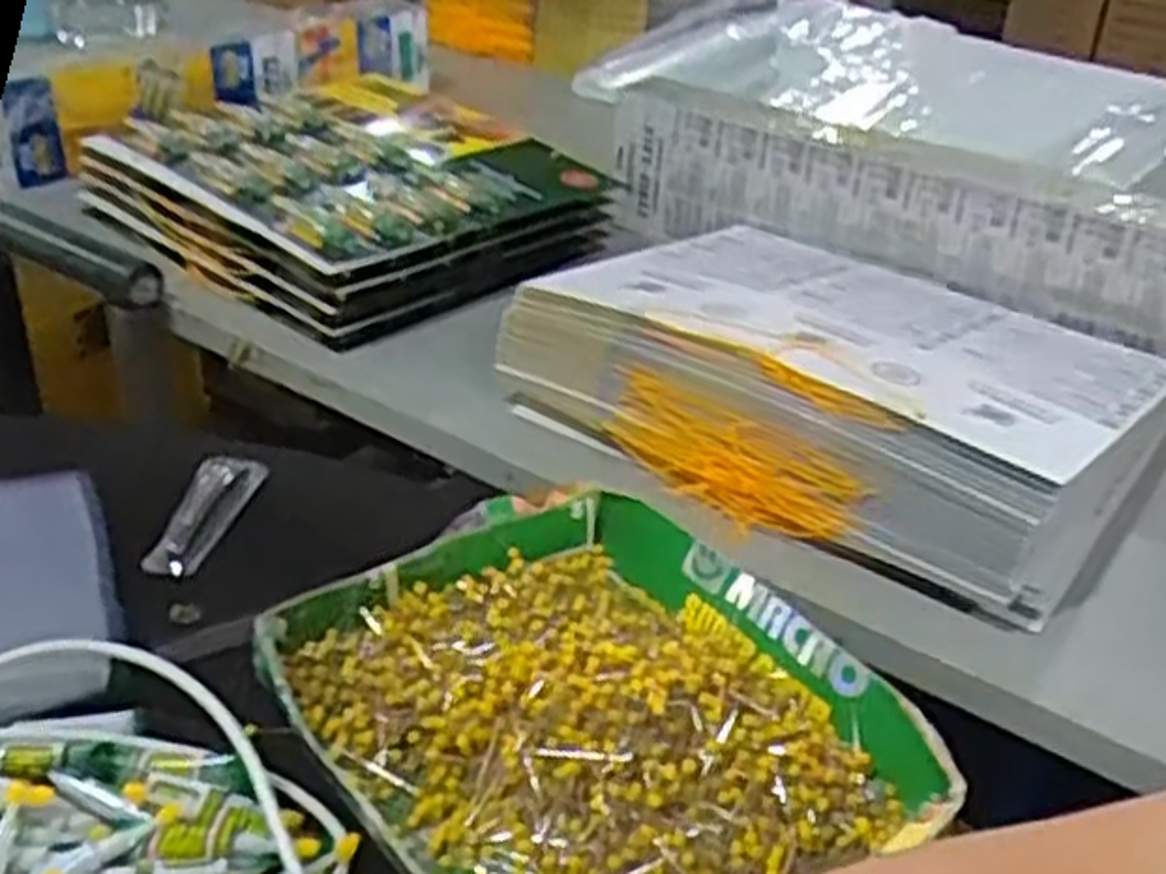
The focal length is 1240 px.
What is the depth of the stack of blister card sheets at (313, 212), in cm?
94.0
